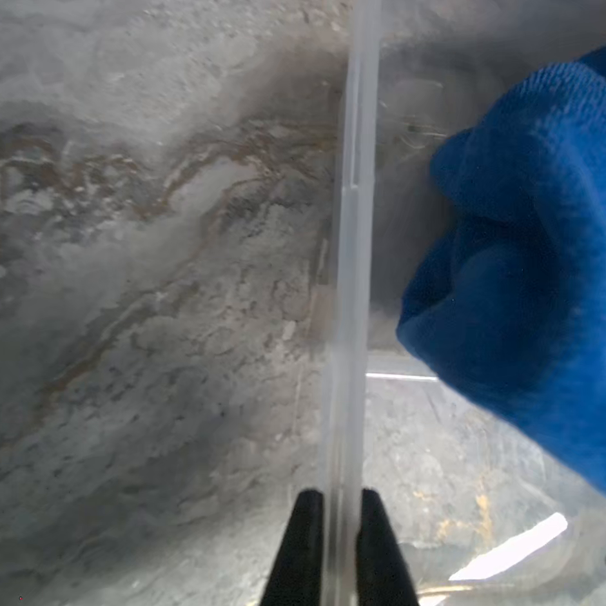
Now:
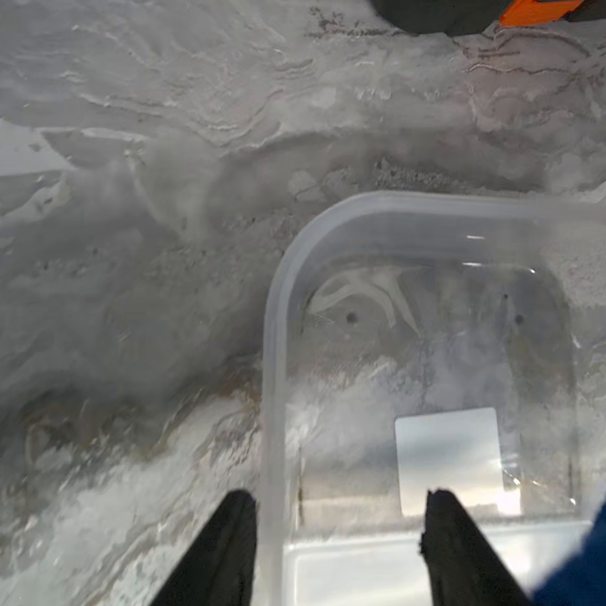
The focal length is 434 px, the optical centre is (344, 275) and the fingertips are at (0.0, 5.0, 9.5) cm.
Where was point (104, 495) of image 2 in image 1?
[92, 252]
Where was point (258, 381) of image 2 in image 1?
[278, 149]
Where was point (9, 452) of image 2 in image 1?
out of view
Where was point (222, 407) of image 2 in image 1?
[234, 172]
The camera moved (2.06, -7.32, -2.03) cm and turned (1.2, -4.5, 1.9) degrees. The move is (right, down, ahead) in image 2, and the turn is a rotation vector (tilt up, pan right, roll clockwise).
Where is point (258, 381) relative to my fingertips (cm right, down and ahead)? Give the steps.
In image 1: (278, 149)
Lens distortion: small
Without the rotation = (278, 149) rotated by (-1.2, 4.5, -1.9) degrees = (309, 162)
Shift in y = 162 - 381 = -219 px
Pixels from centre = 162 - 275 = -113 px
Depth = (focal length * move down - pixels from centre * move ahead) / shift = (434 * (-7.32) - (-113) * (-2.03)) / (-219) = (-3176.88 - 229.39) / (-219) = -3406.27 / (-219) = 15.6 cm
Right of the camera ~ -3.1 cm
Down from the camera ~ 3.6 cm
Offset = (right, down, depth) - fingertips = (-3.1, 3.6, 15.6) - (0.0, 5.0, 9.5) = (-3.1, -1.4, 6.1) cm
Between the fingers? no
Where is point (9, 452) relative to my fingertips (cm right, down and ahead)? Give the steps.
In image 1: out of view, so can't triangulate
Estimated depth ~ 14.8 cm
Right of the camera ~ -11.5 cm
Down from the camera ~ 5.7 cm
Offset = (right, down, depth) - fingertips = (-11.5, 5.7, 14.8) - (0.0, 5.0, 9.5) = (-11.5, 0.7, 5.3) cm
Between the fingers? no
